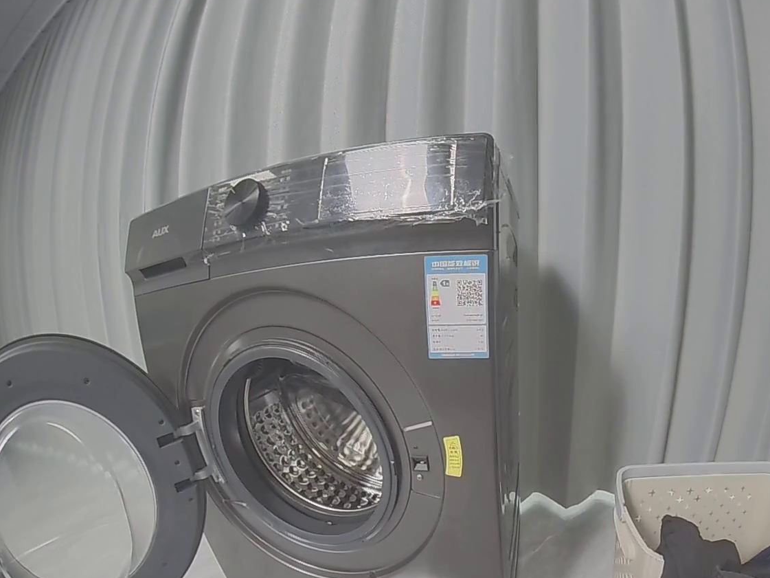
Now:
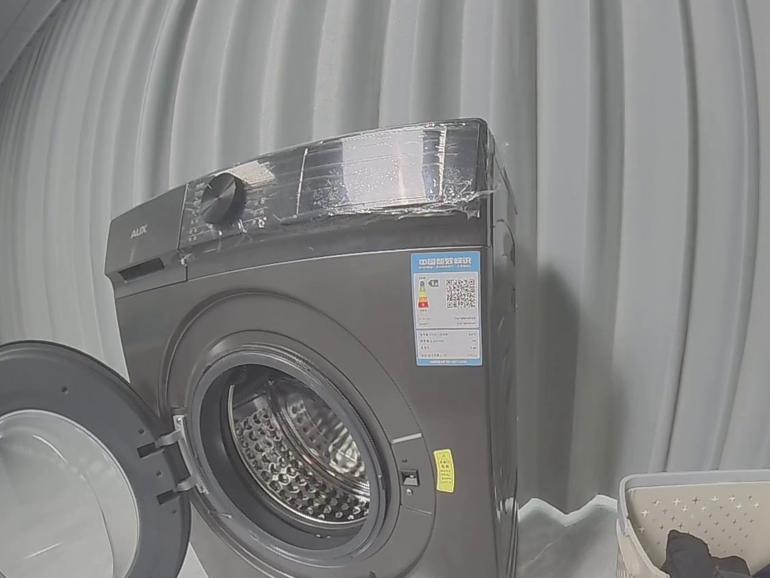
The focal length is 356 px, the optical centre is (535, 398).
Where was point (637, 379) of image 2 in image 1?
[635, 376]
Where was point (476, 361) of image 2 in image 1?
[483, 354]
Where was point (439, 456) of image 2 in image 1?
[448, 442]
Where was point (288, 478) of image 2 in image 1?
[299, 470]
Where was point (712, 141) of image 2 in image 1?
[707, 147]
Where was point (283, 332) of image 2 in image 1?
[303, 328]
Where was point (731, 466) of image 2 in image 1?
[726, 458]
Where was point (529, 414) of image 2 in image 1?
[530, 410]
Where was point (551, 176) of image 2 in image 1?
[551, 180]
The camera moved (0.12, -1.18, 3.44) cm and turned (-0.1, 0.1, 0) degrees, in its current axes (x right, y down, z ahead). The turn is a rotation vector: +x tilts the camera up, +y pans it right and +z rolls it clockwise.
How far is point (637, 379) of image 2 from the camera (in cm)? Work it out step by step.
In image 1: (635, 376)
Lens distortion: small
Corrected for the turn = (635, 376) rotated by (0.1, -0.1, 0) degrees = (634, 375)
Shift in y = 375 - 379 = -4 px, too small to triangulate
Depth by eye ≈ 95.2 cm
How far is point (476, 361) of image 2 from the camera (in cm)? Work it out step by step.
In image 1: (483, 354)
Lens distortion: small
Corrected for the turn = (483, 354) rotated by (0.1, -0.1, 0) degrees = (482, 353)
Shift in y = 353 - 361 = -8 px, too small to triangulate
Depth by eye ≈ 34.8 cm
